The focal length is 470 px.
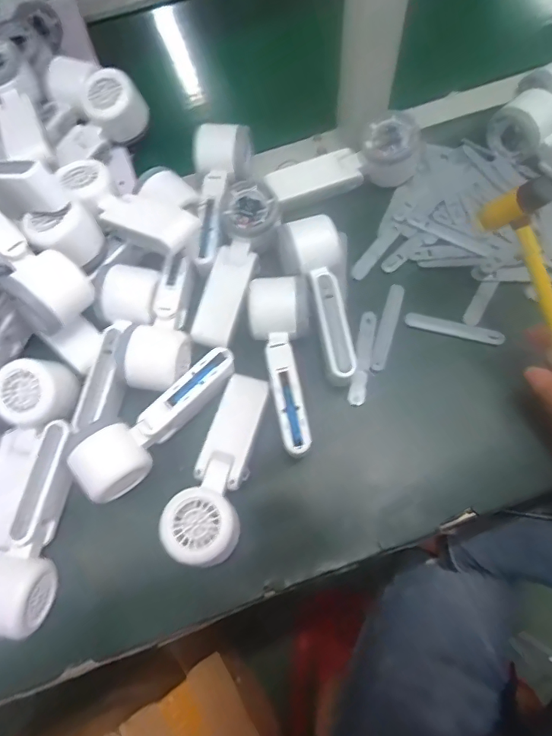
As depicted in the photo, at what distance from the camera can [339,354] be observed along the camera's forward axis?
0.426 meters

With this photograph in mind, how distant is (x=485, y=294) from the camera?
476mm

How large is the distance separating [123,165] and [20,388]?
27.4cm

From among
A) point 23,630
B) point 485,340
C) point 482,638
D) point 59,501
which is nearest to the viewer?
point 23,630

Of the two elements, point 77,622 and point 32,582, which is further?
point 77,622

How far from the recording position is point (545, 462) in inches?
16.82

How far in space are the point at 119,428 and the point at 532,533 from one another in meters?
0.411

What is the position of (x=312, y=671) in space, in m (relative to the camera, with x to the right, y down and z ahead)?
(0.068, 0.563, 0.880)

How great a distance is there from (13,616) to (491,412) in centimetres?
43.6

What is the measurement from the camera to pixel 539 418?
43.4 centimetres

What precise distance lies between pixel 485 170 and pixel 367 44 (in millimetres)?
191

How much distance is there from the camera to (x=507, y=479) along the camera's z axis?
41.9cm

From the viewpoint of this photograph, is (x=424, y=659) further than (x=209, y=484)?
Yes

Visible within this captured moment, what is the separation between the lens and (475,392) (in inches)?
17.81

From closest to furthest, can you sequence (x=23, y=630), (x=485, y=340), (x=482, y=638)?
(x=23, y=630), (x=485, y=340), (x=482, y=638)

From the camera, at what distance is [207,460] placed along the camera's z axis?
40.3cm

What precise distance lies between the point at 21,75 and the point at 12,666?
1.874ft

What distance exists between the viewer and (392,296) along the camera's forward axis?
47.7 centimetres

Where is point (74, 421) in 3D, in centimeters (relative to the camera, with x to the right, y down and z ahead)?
(-17.7, 4.7, 41.7)

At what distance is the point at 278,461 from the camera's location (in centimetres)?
44.4

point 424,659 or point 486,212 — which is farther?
point 424,659

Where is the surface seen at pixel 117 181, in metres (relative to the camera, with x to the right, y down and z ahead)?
(-0.174, -0.205, 0.523)

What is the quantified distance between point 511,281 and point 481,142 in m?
0.171
